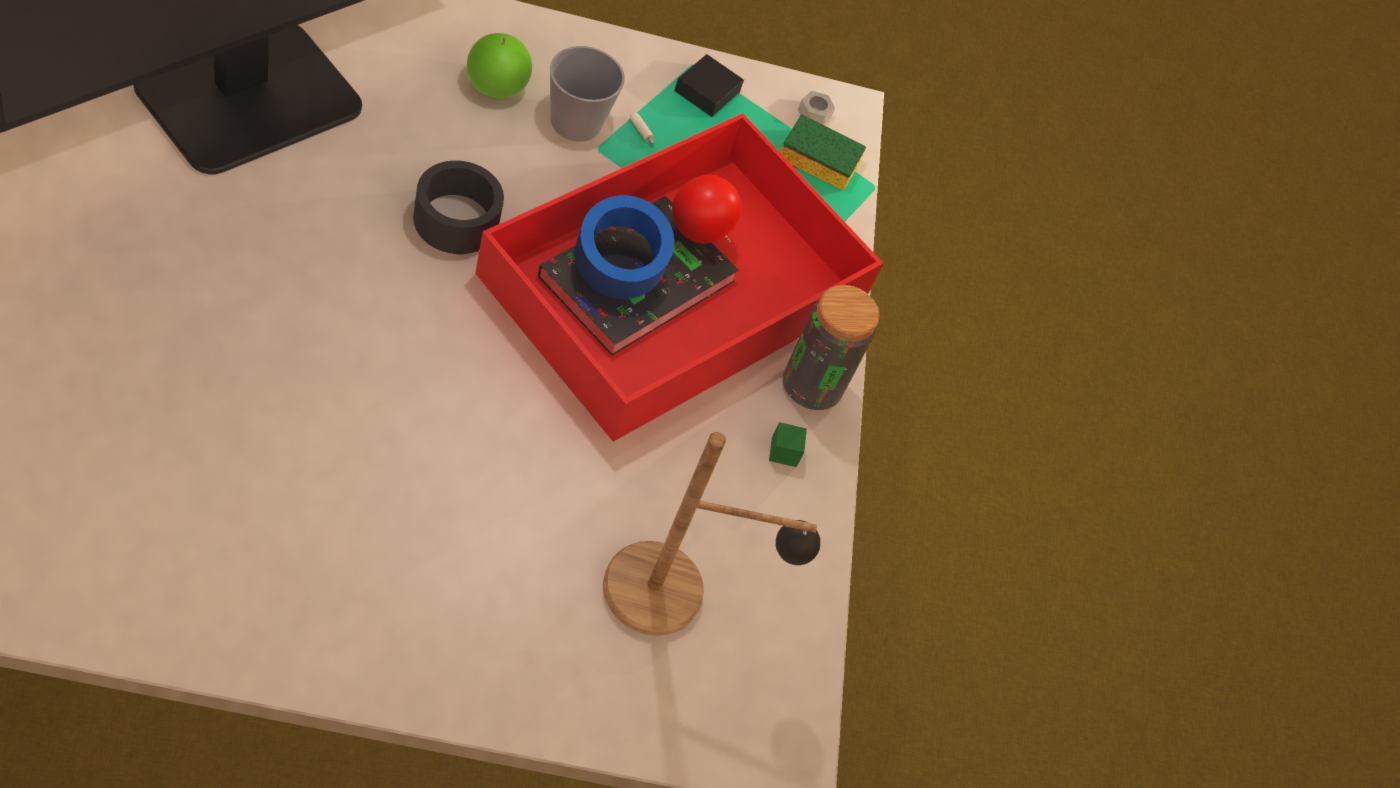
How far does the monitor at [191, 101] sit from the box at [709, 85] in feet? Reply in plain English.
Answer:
2.0ft or so.
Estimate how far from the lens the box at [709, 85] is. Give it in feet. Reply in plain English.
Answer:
The camera is 6.9ft from the box at [709, 85].
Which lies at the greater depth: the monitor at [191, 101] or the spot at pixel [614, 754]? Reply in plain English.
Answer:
That's the monitor at [191, 101].
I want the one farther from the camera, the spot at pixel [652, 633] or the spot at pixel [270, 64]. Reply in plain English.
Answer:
My answer is the spot at pixel [270, 64].
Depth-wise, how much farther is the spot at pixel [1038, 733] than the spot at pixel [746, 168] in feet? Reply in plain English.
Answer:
1.8ft farther.
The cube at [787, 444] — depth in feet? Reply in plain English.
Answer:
Roughly 6.0ft from the viewpoint.
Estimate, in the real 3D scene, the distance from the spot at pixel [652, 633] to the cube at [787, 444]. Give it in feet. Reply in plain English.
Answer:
Looks like 0.9ft.
